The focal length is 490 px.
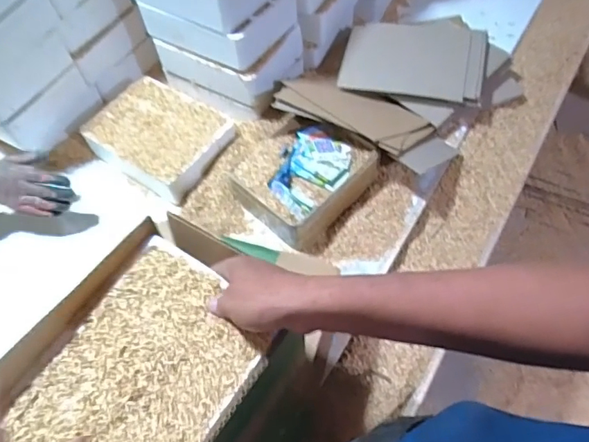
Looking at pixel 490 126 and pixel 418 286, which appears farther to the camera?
pixel 490 126

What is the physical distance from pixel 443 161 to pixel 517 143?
0.578ft

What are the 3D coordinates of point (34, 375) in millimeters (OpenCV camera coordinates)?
(-245, 146, 458)

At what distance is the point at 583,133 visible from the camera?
165.6 cm

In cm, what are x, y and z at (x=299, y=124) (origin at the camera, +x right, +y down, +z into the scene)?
(0.8, -17.6, 88.3)

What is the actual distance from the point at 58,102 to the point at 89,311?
59.1cm

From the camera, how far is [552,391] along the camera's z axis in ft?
4.433

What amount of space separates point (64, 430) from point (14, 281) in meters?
0.534

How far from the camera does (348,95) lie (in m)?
0.947

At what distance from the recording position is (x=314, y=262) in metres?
0.678

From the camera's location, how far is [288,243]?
0.832 meters

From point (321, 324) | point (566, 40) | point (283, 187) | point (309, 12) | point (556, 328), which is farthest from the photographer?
point (566, 40)

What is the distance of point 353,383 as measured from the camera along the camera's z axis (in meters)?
0.743

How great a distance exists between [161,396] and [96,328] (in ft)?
0.339

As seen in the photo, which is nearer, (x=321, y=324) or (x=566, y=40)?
(x=321, y=324)

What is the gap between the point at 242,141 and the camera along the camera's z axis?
92.8 centimetres

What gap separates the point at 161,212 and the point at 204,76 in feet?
0.917

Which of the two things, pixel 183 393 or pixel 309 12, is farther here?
pixel 309 12

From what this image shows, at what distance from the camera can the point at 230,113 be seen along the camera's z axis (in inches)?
38.00

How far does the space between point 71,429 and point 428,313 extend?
1.065 feet

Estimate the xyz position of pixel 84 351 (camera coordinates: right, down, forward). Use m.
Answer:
(-0.201, 0.125, 0.466)

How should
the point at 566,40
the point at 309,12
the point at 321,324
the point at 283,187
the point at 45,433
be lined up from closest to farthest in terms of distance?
the point at 321,324 → the point at 45,433 → the point at 283,187 → the point at 309,12 → the point at 566,40

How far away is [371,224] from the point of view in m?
0.829
